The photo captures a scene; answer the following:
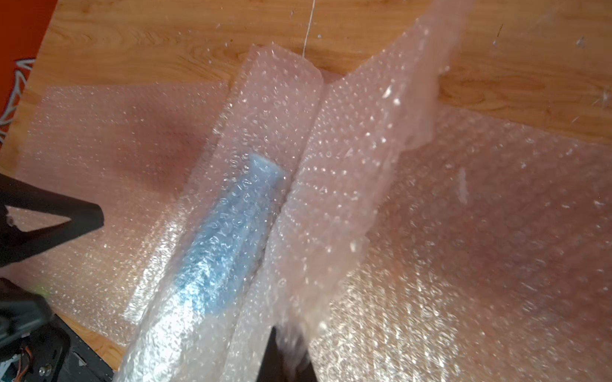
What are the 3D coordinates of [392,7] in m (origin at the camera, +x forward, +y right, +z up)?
(0.250, 0.082, 0.165)

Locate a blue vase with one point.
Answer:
(227,240)

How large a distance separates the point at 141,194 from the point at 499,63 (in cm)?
38.3

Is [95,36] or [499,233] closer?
[499,233]

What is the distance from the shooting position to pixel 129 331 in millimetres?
265

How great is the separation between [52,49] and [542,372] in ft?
2.482

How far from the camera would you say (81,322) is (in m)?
0.288

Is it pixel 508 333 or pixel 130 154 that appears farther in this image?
pixel 130 154

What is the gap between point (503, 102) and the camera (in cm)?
20.9

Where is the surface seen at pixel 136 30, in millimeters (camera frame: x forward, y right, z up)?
(361, -256, 226)

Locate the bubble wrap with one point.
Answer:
(381, 132)

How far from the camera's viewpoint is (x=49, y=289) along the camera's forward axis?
31.4cm

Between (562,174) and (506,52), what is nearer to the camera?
(562,174)

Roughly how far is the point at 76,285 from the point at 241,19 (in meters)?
0.381

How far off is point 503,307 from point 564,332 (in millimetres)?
32

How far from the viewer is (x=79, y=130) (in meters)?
0.357

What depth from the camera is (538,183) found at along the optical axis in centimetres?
19.3

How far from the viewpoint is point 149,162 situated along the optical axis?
302mm

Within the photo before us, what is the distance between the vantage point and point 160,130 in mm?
307
